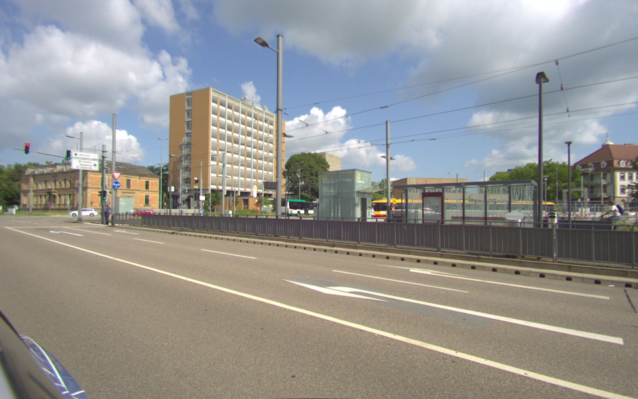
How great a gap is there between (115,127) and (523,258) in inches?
1193

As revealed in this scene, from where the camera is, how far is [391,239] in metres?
10.9

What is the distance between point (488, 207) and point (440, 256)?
435 inches

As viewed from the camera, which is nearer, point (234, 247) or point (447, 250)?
point (447, 250)

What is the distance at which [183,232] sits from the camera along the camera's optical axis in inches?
757

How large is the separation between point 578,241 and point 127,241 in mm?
15777

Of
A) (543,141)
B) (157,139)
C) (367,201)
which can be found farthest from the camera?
(157,139)

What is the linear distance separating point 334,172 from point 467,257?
1788 cm

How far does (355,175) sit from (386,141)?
3.57 m

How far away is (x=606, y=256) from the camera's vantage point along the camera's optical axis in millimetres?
7473

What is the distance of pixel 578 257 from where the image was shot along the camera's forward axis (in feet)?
25.5

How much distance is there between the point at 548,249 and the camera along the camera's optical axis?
321 inches

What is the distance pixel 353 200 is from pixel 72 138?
29.7 metres

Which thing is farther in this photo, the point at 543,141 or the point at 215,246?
the point at 215,246

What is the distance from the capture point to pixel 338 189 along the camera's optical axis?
26117 mm

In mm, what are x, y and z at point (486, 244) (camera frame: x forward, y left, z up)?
(9065, -4709, -1223)

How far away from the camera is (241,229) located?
16.2m

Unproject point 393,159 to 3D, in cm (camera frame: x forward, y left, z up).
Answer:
(2328, -557, 266)

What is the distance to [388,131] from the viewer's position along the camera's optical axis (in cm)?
2287

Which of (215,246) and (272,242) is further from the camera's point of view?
(272,242)

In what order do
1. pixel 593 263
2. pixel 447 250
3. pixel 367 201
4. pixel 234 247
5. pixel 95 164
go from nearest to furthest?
1. pixel 593 263
2. pixel 447 250
3. pixel 234 247
4. pixel 367 201
5. pixel 95 164

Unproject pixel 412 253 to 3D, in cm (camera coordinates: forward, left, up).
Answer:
(1033, -306, -167)

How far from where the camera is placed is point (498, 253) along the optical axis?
9118 mm
